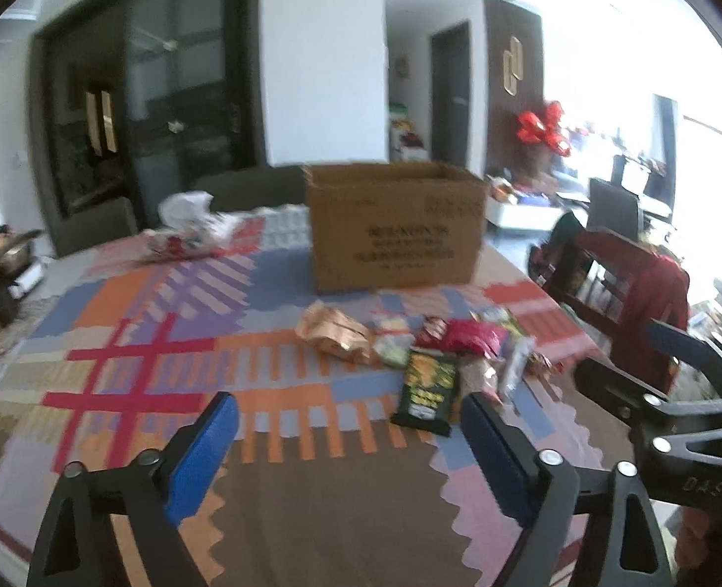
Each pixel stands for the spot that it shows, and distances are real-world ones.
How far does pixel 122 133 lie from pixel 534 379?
6.494 ft

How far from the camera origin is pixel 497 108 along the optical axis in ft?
6.685

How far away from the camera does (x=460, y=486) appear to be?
0.185 metres

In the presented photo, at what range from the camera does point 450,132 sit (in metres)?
2.894

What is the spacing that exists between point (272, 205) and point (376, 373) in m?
0.651

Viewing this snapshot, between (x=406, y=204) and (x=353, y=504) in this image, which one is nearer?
(x=353, y=504)

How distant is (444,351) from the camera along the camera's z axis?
0.991ft

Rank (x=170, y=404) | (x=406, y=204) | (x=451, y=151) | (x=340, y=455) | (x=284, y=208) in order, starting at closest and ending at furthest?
(x=340, y=455) < (x=170, y=404) < (x=406, y=204) < (x=284, y=208) < (x=451, y=151)

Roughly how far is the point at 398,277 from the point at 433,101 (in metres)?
3.442

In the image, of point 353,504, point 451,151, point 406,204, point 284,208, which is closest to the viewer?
point 353,504

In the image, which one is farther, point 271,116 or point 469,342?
point 271,116

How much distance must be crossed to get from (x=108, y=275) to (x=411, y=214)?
614mm

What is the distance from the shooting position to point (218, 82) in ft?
3.774

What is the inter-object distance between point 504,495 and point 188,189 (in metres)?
1.796

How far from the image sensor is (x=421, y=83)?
10.105ft

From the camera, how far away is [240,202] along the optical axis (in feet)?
2.538

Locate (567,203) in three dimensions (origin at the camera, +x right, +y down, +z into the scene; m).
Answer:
(2.012, -0.906, 2.383)

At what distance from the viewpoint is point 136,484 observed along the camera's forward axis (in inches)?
1.98

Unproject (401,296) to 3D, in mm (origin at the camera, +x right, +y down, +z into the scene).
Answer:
(54, 4, 397)

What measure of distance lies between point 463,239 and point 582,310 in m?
0.416

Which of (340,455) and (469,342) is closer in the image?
(340,455)

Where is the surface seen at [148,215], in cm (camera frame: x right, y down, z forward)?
(-122.4, -47.5, 141.9)

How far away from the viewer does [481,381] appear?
230 mm
